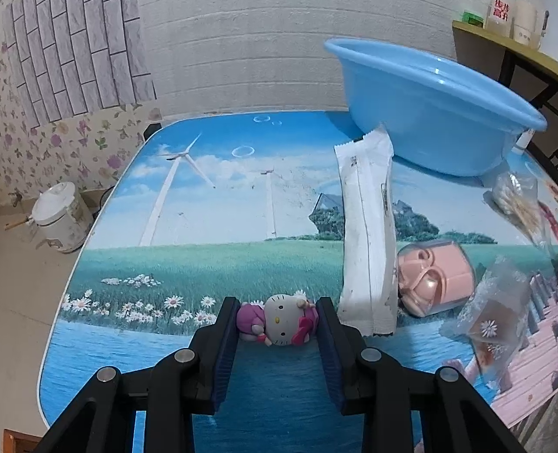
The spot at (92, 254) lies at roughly 16 centimeters from the camera.
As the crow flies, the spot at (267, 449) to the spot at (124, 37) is 93 centimeters.
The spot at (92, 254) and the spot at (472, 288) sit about 25 centimeters from each other.
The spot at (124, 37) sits 54 centimeters from the camera.
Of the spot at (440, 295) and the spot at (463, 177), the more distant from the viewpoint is the spot at (463, 177).
